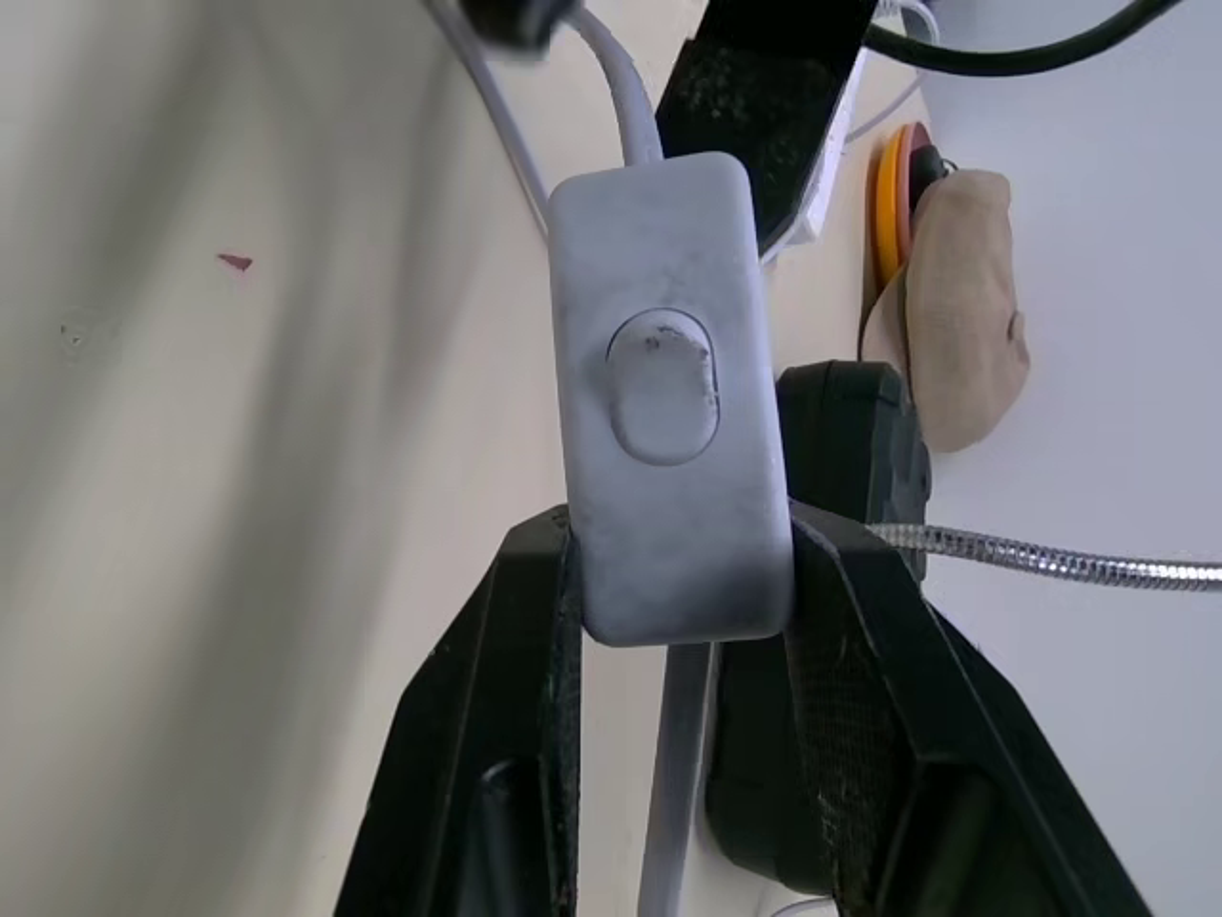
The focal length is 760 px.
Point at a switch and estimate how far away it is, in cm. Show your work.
Location: (671, 497)
Edge pixels: (640, 161), (693, 644)
Apparent span = √((693 − 640)² + (644 − 161)²) = 486 px
Real span ≈ 5.6 cm
Depth = focal length × real span ÷ apparent span = 760 × 5.6 ÷ 486 = 8.8 cm
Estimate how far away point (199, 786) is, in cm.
14.1
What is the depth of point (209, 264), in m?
0.15
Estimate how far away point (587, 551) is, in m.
0.08
